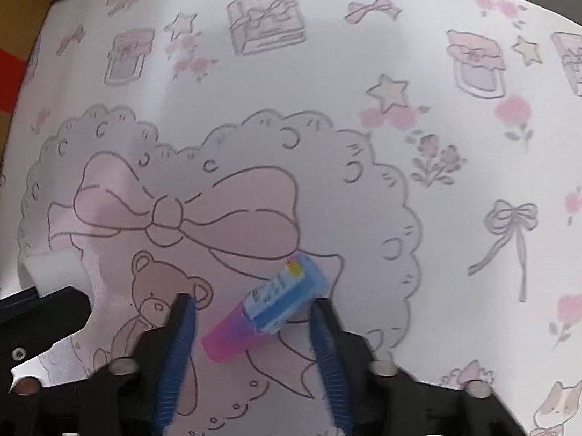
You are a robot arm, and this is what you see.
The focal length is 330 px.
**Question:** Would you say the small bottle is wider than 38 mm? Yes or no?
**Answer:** no

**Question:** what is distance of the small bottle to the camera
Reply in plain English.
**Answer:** Seen from the camera, the small bottle lies at a depth of 123 mm.

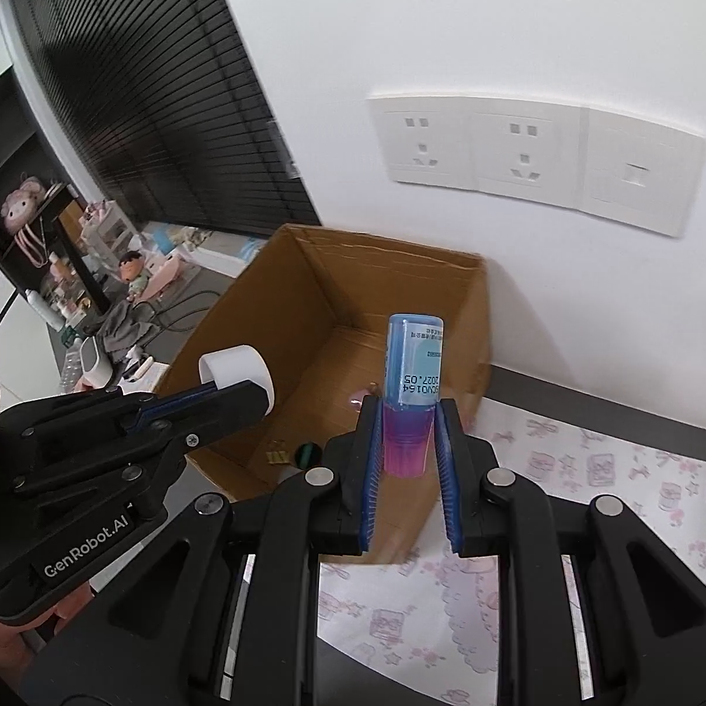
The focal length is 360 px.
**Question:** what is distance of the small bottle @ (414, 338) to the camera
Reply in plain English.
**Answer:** Seen from the camera, the small bottle @ (414, 338) lies at a depth of 120 mm.

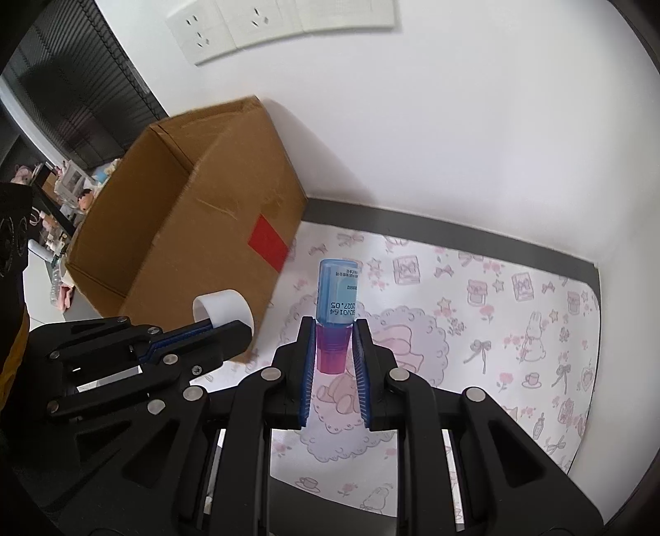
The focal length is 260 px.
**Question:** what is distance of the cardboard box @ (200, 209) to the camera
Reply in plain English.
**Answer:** Seen from the camera, the cardboard box @ (200, 209) lies at a depth of 214 mm.

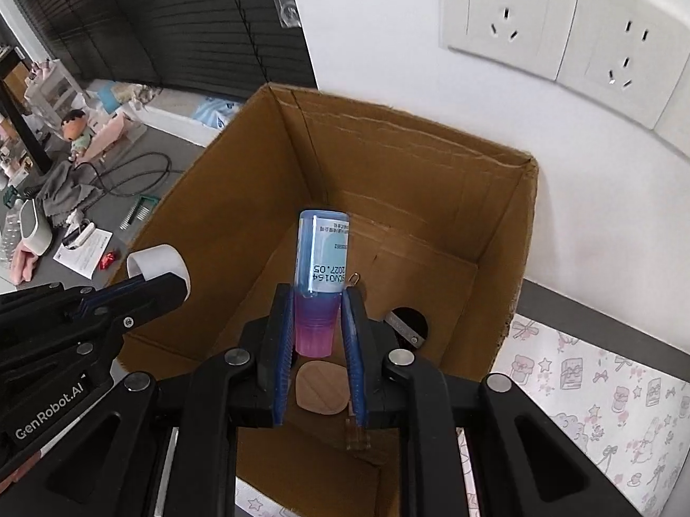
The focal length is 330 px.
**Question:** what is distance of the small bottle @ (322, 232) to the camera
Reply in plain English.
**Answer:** Seen from the camera, the small bottle @ (322, 232) lies at a depth of 120 mm.

